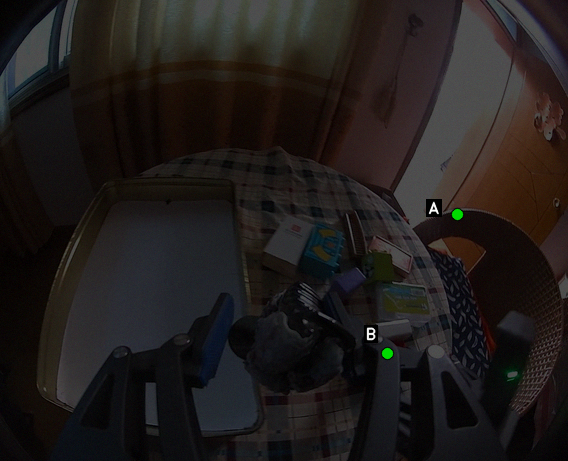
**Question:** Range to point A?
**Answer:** about 43.8 cm

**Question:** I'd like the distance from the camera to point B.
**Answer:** about 6.6 cm

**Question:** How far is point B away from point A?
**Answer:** about 59.6 cm

